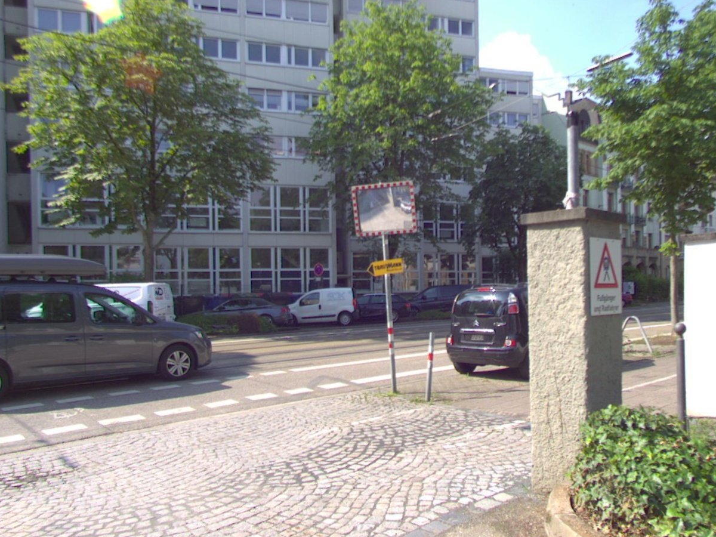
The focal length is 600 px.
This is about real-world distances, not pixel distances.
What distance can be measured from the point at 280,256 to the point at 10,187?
14.5 metres

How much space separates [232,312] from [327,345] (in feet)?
27.1

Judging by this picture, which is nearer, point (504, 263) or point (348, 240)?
point (348, 240)

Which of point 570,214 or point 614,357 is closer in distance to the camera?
point 614,357

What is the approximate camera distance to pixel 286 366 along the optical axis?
11.5 meters

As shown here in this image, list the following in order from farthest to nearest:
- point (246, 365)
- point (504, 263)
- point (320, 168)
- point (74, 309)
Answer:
1. point (504, 263)
2. point (320, 168)
3. point (246, 365)
4. point (74, 309)

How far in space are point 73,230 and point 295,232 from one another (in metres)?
12.1

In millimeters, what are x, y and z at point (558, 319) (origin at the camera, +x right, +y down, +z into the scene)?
(3163, 787, 9326)

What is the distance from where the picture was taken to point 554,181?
36249 mm

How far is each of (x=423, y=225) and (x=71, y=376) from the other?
549 centimetres

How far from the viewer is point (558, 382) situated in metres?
9.32

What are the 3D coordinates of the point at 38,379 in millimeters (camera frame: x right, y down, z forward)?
(-4464, 1516, 8372)

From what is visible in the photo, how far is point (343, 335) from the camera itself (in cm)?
1824

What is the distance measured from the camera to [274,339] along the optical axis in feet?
56.5

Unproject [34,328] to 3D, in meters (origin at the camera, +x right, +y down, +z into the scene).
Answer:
(-4.49, 0.81, 8.34)

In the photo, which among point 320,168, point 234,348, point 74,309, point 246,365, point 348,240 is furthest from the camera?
point 348,240

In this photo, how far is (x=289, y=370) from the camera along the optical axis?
1090cm

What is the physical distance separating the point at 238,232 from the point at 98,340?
26687 mm

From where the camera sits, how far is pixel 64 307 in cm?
1013

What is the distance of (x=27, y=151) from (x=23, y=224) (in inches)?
162

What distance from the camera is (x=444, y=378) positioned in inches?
405

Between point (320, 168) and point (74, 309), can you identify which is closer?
point (74, 309)

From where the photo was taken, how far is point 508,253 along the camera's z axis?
47.1 m
